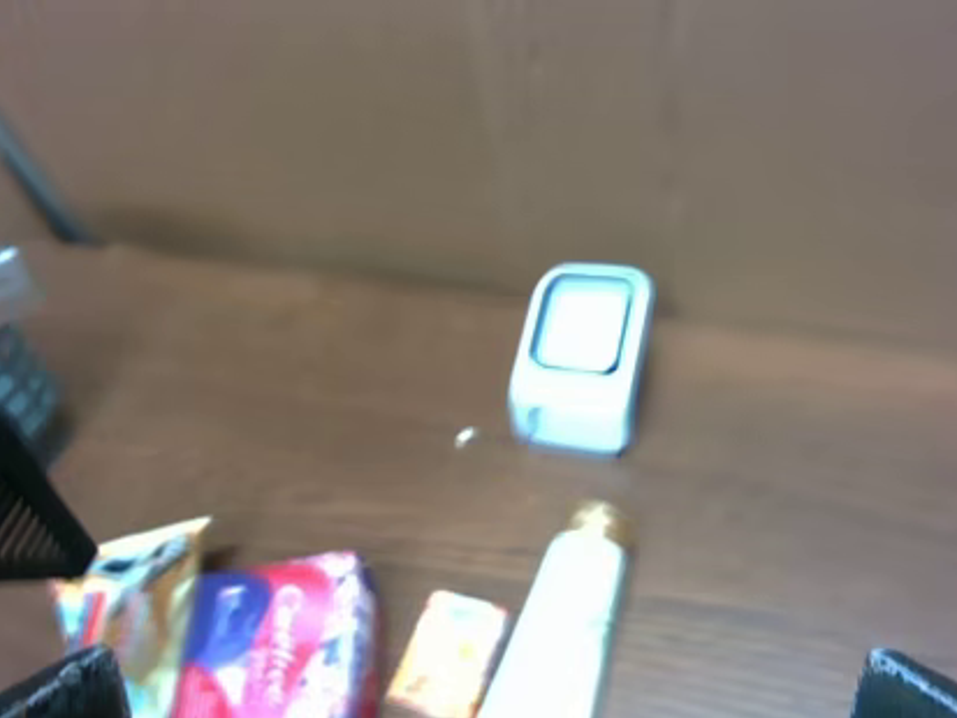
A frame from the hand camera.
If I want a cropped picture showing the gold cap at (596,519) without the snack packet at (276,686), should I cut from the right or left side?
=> Left.
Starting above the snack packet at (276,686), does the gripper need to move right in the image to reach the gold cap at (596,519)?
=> Yes.
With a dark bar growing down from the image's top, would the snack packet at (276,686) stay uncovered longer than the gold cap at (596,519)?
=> Yes.
